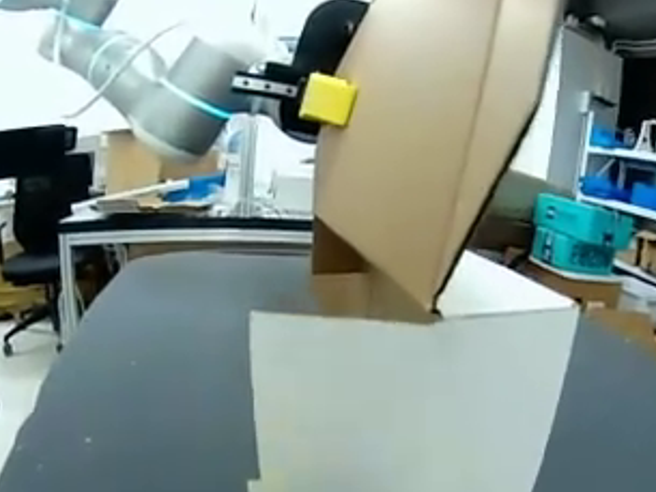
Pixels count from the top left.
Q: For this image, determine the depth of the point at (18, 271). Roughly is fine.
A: About 1.8m.
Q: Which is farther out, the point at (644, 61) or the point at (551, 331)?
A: The point at (644, 61) is further away.
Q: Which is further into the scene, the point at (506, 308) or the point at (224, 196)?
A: The farther one is the point at (224, 196).
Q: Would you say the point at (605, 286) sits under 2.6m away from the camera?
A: yes
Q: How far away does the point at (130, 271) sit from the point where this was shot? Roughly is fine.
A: Somewhere near 0.6m.
